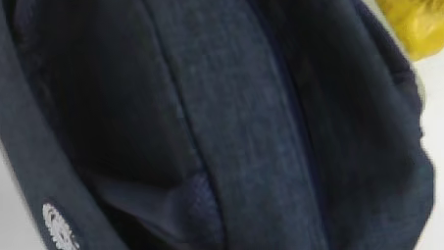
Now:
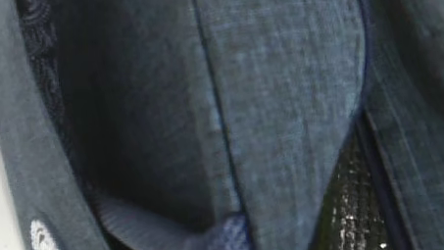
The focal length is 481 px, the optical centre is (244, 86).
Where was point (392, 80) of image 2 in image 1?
[281, 38]
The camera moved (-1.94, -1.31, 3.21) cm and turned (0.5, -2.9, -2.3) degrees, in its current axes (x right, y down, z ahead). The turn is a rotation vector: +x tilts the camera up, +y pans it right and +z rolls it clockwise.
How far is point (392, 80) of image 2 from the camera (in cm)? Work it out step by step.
Same point in image 1: (281, 38)
Lens distortion: small
Corrected for the turn = (281, 38) rotated by (-0.5, 2.9, 2.3) degrees = (307, 44)
Parallax in x = 307 - 392 = -85 px
Pixels from centre = 307 - 244 = 63 px
Depth = (focal length * move right - pixels from centre * move ahead) / parallax = (481 * (-1.94) - 63 * 3.21) / (-85) = (-933.14 - 202.23) / (-85) = -1135.37 / (-85) = 13.4 cm
